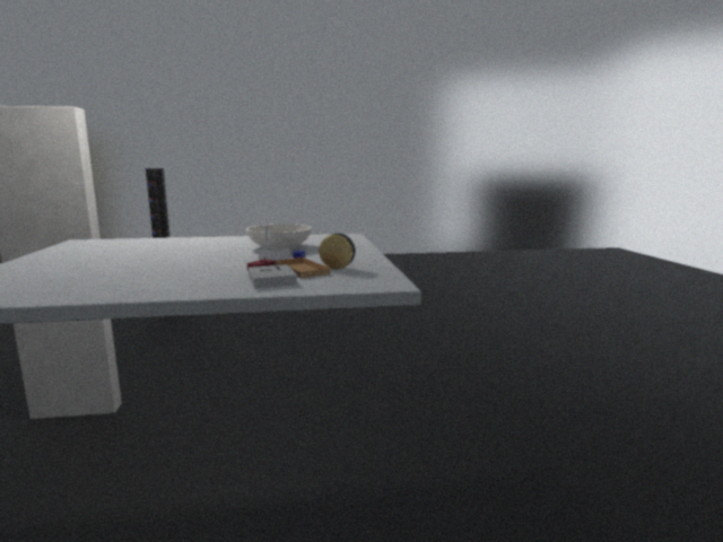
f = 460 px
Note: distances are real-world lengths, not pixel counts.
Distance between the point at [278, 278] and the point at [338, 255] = 19.1 cm
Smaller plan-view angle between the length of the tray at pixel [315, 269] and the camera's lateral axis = 58°
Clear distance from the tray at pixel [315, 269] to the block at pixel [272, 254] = 3.7 cm
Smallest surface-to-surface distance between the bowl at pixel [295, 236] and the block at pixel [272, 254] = 5.1 cm
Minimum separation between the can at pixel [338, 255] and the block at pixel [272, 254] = 12.1 cm
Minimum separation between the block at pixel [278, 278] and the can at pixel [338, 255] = 8.9 cm
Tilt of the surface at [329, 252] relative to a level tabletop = 90°
